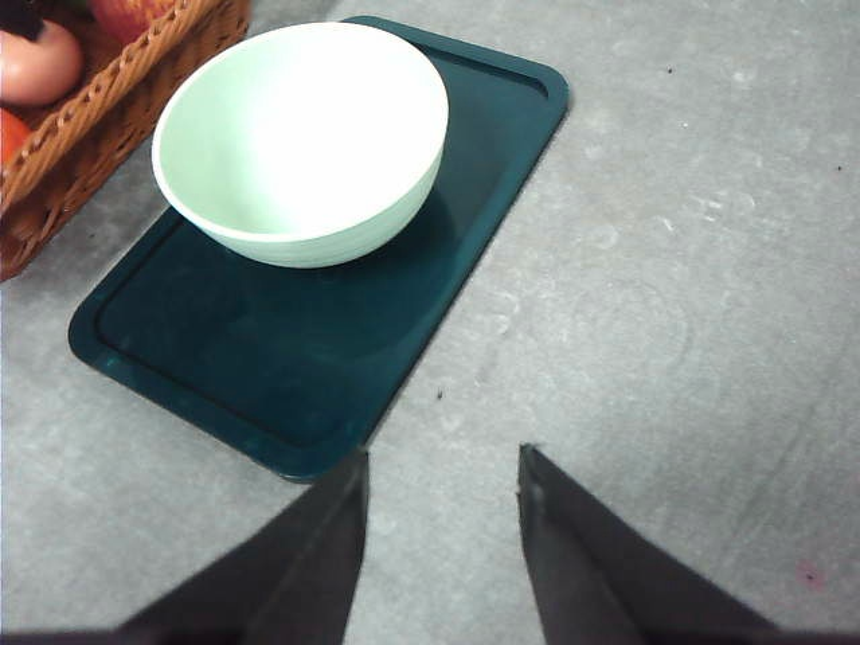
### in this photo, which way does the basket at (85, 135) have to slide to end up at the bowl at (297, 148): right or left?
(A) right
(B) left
(A)

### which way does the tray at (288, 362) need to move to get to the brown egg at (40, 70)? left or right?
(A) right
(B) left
(B)

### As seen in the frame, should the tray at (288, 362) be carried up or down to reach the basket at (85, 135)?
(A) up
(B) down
(A)

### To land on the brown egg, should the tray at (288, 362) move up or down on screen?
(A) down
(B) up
(B)

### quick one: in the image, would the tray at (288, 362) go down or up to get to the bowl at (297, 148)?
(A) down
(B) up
(B)

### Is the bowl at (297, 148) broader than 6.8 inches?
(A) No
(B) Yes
(A)

